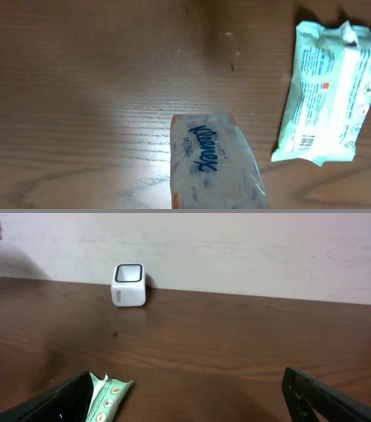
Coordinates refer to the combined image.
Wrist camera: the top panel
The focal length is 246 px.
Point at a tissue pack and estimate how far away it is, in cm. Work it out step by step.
Position in the image: (218, 172)
Edges: (171, 192), (264, 189)
Size in pixels = √((264 - 171)² + (192 - 189)²) = 93 px
Actual size ≈ 2.6 cm
Distance = focal length × actual size / size in pixels = 246 × 2.6 / 93 = 6.9 cm
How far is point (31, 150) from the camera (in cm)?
23.4
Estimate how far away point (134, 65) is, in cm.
20.9
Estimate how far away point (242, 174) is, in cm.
7.1
